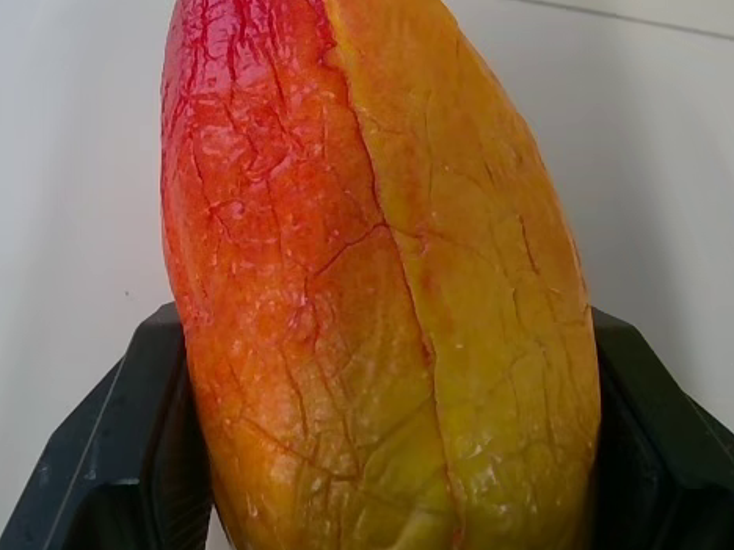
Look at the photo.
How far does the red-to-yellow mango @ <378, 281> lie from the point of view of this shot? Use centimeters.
6.0
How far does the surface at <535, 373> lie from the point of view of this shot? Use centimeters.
6.3
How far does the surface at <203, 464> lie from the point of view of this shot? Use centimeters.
7.2
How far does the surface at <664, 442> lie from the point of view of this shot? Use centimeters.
6.4
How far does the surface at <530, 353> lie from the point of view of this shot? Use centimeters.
6.3
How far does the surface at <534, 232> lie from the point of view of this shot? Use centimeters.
6.7
